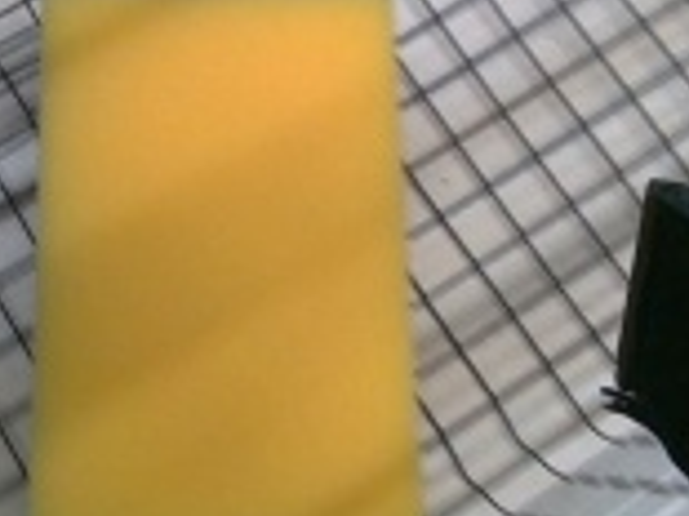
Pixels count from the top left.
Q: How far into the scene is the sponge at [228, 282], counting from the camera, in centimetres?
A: 17.3
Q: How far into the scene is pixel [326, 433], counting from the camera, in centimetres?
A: 17.1
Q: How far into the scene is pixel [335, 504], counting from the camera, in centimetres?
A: 16.8
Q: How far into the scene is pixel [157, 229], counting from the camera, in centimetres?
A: 17.2
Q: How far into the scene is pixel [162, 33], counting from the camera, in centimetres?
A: 17.7
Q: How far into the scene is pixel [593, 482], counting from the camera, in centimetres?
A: 21.5
